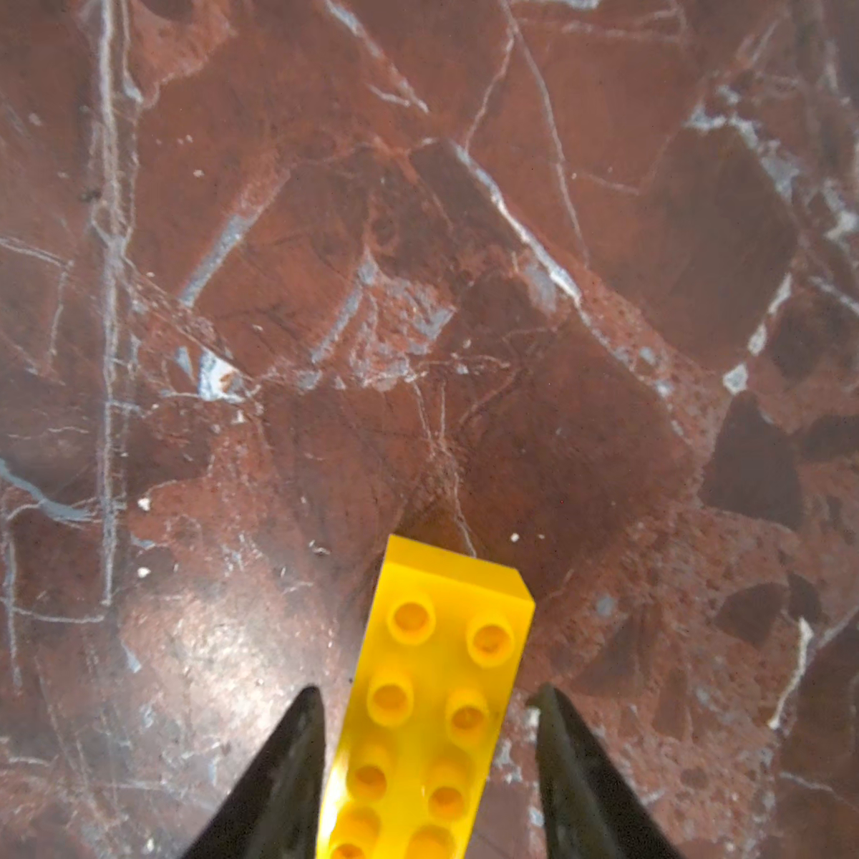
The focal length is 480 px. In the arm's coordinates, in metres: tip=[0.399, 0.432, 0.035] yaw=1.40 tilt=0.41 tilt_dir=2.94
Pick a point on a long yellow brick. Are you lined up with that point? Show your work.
Long yellow brick: at (440, 706)
Spot straight below the gripper: (430, 704)
Gap right in the image ≈ 0.002 m
Gap up in the image ≈ -0.001 m
Image right, in the arm's axes = (cos(yaw), sin(yaw)) = (cos(1.40), sin(1.40)) = (0.170, 0.985)
Image up, in the arm's axes = (-sin(yaw), cos(yaw)) = (-0.985, 0.170)
Move = gap right × image right + gap up × image up = 0.002 × (0.170, 0.985) + (-0.001) × (-0.985, 0.170) = (0.001, 0.002) m
Goal = tip + move = (0.399, 0.432) + (0.001, 0.002) = (0.400, 0.434) m
Length of the move = √(0.001² + 0.002²) = 0.002 m
Lined up (within 0.02 m)? 0.002 < 0.02, so yes
